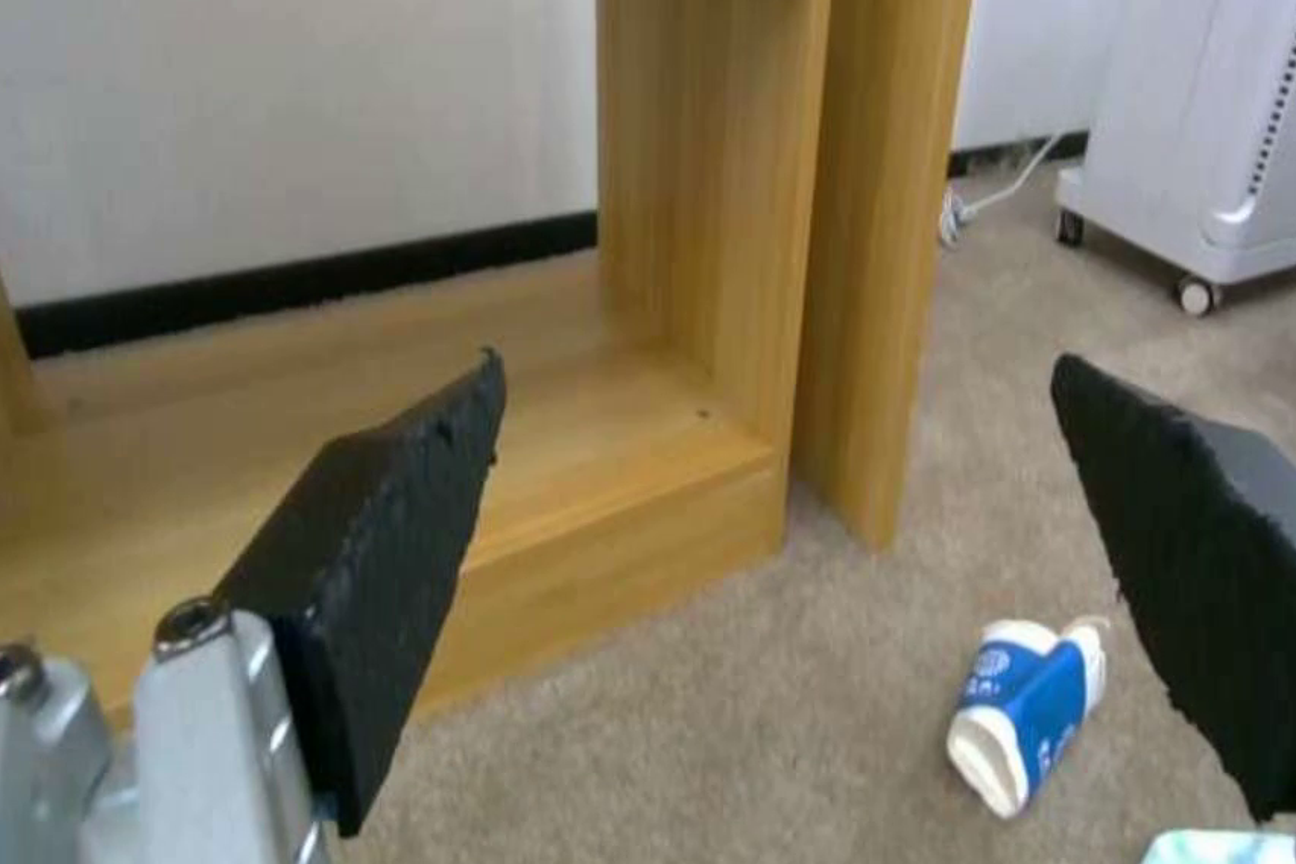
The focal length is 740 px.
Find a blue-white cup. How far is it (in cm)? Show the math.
Position in the image: (1029, 714)
Opposite edges: (963, 686), (1078, 731)
Size in the image = √((1078 - 963)² + (731 - 686)²) = 123 px
True size ≈ 8.7 cm
Depth = focal length × true size / size in the image = 740 × 8.7 / 123 = 52.3 cm
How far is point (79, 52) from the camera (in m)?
0.805
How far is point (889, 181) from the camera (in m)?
0.599
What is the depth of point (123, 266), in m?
0.889
